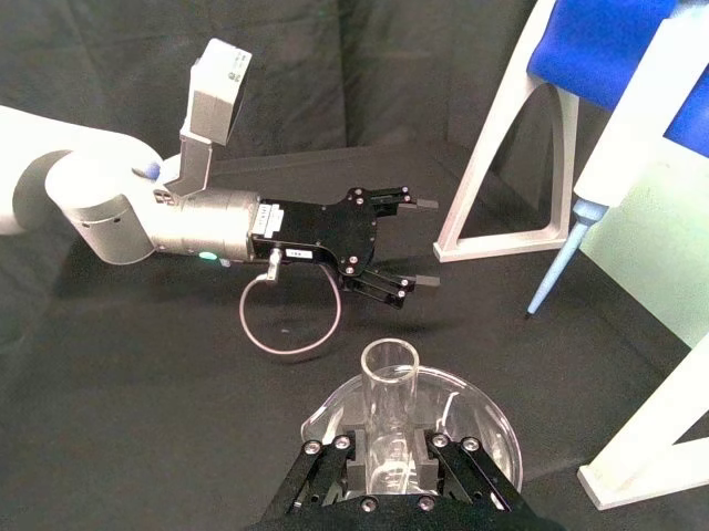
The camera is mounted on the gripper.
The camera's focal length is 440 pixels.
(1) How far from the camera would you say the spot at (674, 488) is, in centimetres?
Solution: ~28.6 cm
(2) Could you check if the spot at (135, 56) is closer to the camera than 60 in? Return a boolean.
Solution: True
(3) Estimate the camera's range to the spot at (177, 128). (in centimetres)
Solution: ~69.5 cm
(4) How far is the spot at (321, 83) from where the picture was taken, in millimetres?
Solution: ~686 mm
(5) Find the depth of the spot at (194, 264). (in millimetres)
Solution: ~494 mm
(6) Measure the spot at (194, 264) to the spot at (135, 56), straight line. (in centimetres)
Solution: ~35.4 cm
